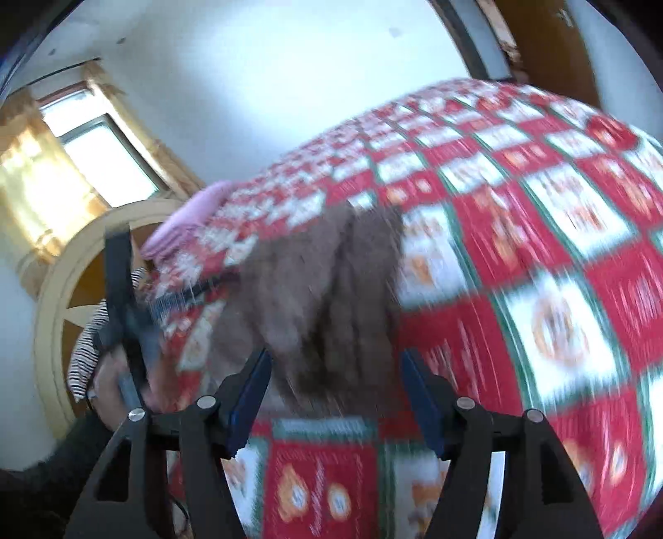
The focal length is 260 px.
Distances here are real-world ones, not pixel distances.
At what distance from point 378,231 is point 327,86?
1.950m

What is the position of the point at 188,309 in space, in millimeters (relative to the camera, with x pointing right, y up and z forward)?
(-307, -52, 476)

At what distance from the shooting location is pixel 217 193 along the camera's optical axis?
48.99 inches

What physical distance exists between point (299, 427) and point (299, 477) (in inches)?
1.60

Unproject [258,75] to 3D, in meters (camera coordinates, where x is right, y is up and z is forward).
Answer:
(-0.600, 1.666, 1.451)

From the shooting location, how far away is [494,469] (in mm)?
91

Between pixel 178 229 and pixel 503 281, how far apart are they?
127.8 cm

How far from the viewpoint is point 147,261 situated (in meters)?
1.206

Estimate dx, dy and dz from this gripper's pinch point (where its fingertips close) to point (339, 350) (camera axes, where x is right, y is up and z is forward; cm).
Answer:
(0.3, -1.5, 6.7)

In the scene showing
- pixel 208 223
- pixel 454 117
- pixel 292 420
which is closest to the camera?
pixel 292 420

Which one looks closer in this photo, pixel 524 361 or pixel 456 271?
pixel 524 361

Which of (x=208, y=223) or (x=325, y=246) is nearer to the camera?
(x=325, y=246)

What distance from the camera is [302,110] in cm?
167.7

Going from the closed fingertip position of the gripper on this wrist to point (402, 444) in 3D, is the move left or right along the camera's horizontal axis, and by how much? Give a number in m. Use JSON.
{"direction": "right", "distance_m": 0.041}

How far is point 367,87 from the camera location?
1.532m

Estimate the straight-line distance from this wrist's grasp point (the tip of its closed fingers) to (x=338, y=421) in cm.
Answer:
6.7

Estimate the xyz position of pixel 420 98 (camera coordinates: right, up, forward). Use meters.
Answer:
(0.312, 0.668, 0.696)

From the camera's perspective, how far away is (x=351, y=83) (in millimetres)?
1521

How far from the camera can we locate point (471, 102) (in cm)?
43.8

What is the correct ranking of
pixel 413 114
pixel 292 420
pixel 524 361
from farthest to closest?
pixel 413 114, pixel 292 420, pixel 524 361

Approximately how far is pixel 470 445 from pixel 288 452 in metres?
0.156

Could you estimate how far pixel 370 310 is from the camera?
0.688 feet

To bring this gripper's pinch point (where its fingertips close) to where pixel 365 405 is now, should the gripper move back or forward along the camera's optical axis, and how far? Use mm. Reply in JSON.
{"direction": "forward", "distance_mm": 29}

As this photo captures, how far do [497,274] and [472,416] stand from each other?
144mm

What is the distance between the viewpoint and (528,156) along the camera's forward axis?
0.760ft

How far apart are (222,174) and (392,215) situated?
2236 millimetres

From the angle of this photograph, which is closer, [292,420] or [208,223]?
[292,420]
